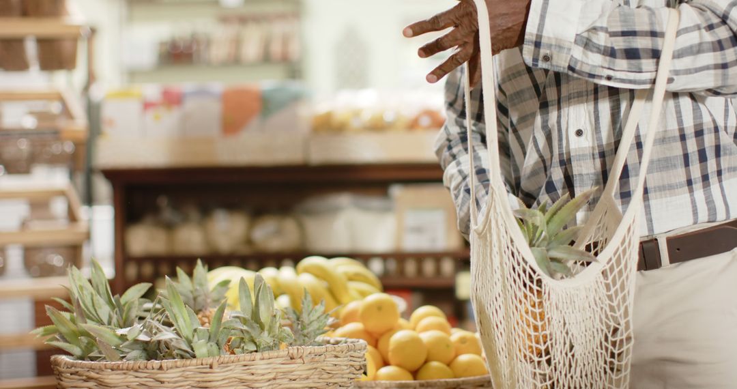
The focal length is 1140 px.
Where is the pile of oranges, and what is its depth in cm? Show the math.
Location: (410, 342)
Edge pixels: (340, 320), (485, 365)
Apparent span = sqrt((485 - 340)**2 + (365 - 320)**2) = 152 px
Actual span ~ 28.8 cm
Depth = focal length * actual span / apparent span = 1140 * 28.8 / 152 = 216.0 cm
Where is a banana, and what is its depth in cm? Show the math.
Location: (327, 276)
Edge pixels: (304, 258), (351, 297)
Apparent span = sqrt((351 - 304)**2 + (297 - 258)**2) = 61 px
Actual span ~ 13.4 cm
Depth = focal length * actual span / apparent span = 1140 * 13.4 / 61 = 250.4 cm
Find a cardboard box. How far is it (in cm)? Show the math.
Location: (426, 219)
Edge pixels: (402, 185), (448, 250)
Apparent span = sqrt((448 - 402)**2 + (250 - 185)**2) = 80 px
Actual span ~ 27.3 cm
Depth = focal length * actual span / apparent span = 1140 * 27.3 / 80 = 389.0 cm
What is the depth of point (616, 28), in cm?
172.1
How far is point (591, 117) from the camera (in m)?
1.857
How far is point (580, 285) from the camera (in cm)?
166.3
